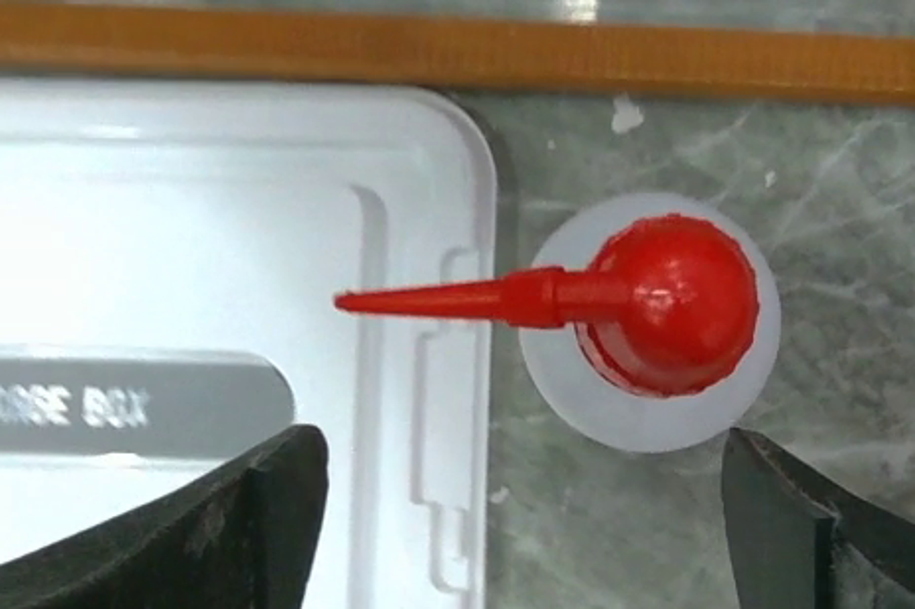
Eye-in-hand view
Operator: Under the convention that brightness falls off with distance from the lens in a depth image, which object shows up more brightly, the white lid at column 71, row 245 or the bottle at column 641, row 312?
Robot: The bottle.
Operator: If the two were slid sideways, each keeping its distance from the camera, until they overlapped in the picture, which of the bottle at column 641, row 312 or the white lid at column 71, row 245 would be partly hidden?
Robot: The white lid.
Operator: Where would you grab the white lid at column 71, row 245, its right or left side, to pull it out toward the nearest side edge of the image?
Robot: Left.
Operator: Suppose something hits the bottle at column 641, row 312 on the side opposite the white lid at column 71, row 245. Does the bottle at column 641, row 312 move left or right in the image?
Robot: Left.
